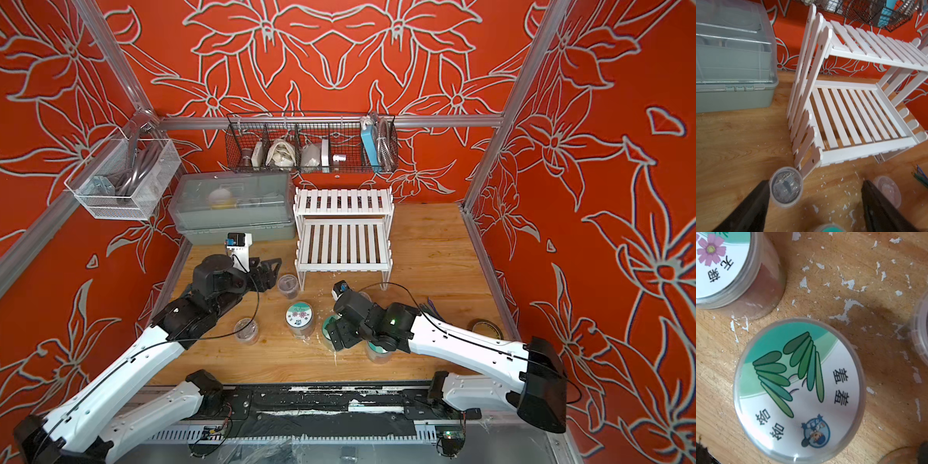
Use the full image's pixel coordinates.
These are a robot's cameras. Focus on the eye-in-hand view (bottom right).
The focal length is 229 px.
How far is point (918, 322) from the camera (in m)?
0.154
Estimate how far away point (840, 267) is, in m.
0.234
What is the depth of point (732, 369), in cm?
23.8
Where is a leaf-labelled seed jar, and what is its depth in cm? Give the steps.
Location: (798, 391)
Endpoints: (733, 384), (864, 398)
Span in the image = √((864 − 733)² + (398 − 384)²) = 132 px
True span ≈ 8.2 cm
Distance = focal length × true span / span in the image = 229 × 8.2 / 132 = 14.2 cm
